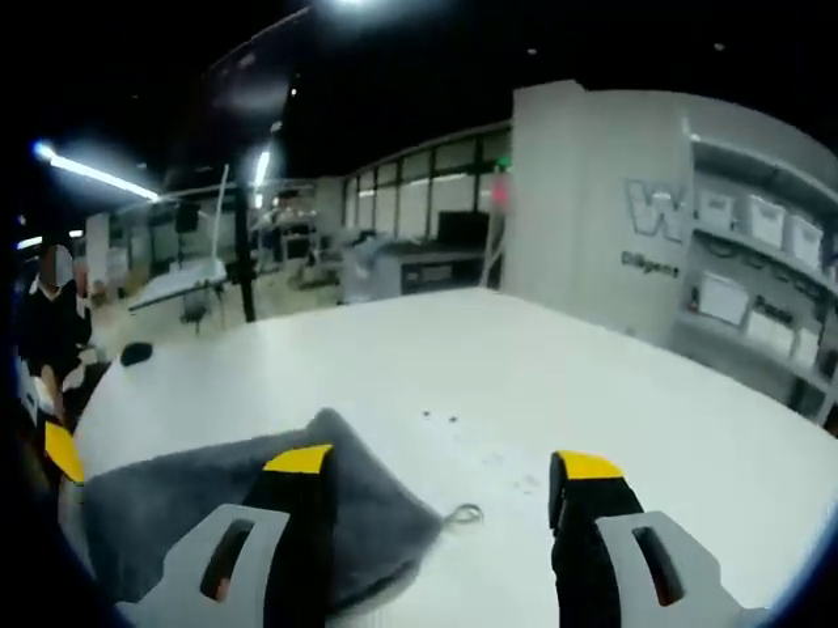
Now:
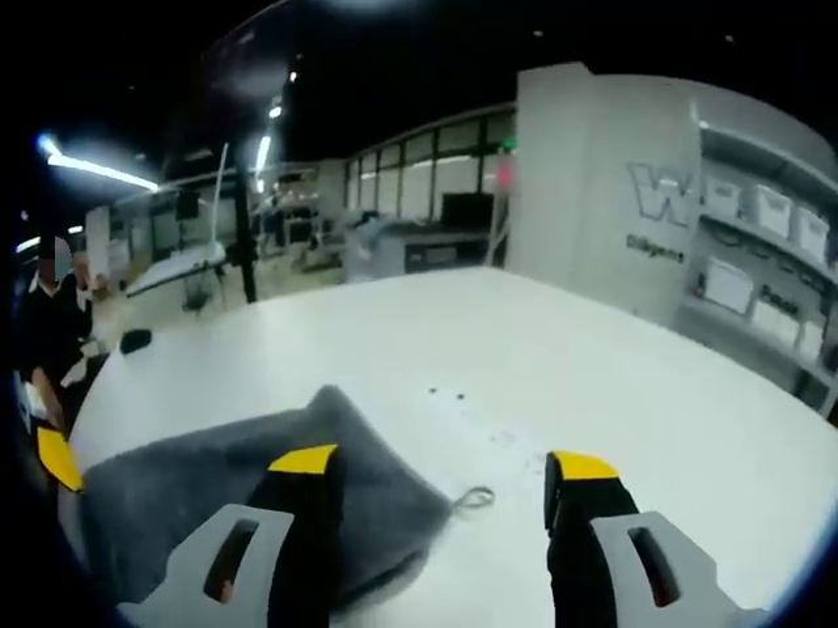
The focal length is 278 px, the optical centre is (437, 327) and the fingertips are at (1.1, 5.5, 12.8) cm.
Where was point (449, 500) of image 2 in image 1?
[440, 515]
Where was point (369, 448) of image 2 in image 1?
[368, 469]
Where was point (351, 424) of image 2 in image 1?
[350, 447]
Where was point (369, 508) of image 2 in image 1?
[367, 523]
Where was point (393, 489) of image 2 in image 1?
[393, 510]
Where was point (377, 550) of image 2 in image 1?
[372, 560]
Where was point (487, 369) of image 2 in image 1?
[480, 392]
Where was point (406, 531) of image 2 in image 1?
[400, 544]
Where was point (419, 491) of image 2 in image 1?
[413, 508]
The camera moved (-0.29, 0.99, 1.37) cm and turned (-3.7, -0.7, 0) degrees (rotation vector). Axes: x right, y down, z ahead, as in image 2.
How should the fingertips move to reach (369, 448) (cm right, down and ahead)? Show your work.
In image 1: (368, 469)
Lens distortion: too large to triangulate
Depth by eye ≈ 19.3 cm
Right of the camera ≈ -5.2 cm
Down from the camera ≈ 9.2 cm
From the fingertips = (right, down, depth) − fingertips = (-5.2, 9.2, 19.3) − (1.1, 5.5, 12.8) = (-6.3, 3.7, 6.5) cm
Between the fingers? no
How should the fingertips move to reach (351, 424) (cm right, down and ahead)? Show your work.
In image 1: (350, 447)
Lens distortion: small
Corrected for the turn = (350, 447) rotated by (3.7, 0.7, 0) degrees = (356, 426)
Disparity in x = 356 − 351 = 5 px, too small to triangulate
Depth by eye ≈ 20.6 cm
Right of the camera ≈ -6.9 cm
Down from the camera ≈ 7.8 cm
From the fingertips = (right, down, depth) − fingertips = (-6.9, 7.8, 20.6) − (1.1, 5.5, 12.8) = (-8.0, 2.3, 7.8) cm
Between the fingers? no
